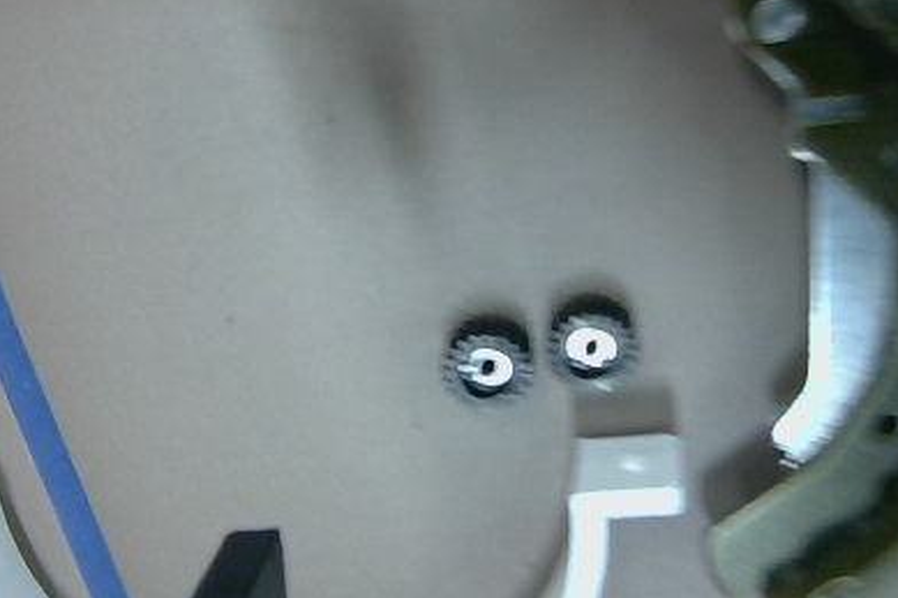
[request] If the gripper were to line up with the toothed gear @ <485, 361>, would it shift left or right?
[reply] Left
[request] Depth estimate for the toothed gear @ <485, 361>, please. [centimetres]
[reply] 25.8 centimeters
